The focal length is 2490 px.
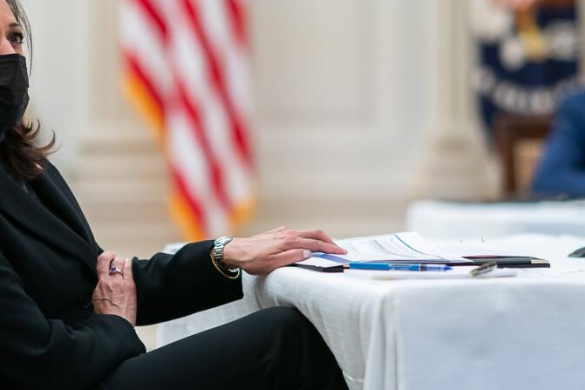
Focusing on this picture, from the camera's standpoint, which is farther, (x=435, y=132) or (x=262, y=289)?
(x=435, y=132)

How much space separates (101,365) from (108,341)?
3.5 inches

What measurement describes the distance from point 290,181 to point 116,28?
1.19 meters

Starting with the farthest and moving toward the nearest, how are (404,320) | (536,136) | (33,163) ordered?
(536,136) → (33,163) → (404,320)

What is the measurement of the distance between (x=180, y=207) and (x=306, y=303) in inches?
290

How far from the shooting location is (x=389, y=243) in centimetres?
391

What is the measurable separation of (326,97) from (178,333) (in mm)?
7085

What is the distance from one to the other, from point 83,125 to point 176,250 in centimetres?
712

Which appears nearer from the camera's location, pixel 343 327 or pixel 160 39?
pixel 343 327

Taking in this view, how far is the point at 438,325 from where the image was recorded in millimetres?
3062

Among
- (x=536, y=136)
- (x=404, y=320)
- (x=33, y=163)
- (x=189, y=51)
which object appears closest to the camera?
(x=404, y=320)

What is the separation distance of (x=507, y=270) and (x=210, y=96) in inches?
301

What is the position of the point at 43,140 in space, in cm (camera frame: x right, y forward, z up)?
(-106, 1057, 23)

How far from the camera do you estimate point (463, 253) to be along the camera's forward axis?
379 cm

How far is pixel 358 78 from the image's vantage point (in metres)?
11.8

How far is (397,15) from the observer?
1182cm

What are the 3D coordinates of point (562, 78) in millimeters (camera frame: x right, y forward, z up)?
(1285, 11795, 555)

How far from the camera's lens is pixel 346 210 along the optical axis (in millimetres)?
11681

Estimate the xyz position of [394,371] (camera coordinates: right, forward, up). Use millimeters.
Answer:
(125, 3041, -215)

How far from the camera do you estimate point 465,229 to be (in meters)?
5.99

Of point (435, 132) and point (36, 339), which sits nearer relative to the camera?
point (36, 339)

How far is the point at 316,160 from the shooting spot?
11.8 m

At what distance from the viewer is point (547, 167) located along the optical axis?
24.4ft
